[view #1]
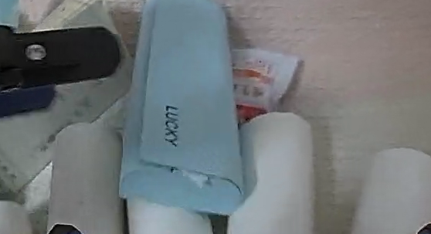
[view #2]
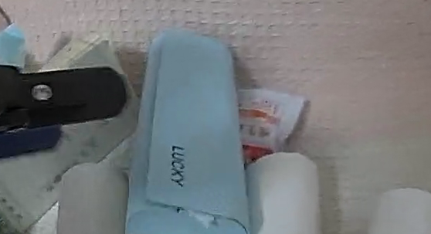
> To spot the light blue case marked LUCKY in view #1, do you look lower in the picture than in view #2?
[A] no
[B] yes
[A]
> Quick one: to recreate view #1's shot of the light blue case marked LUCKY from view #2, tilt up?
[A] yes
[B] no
[B]
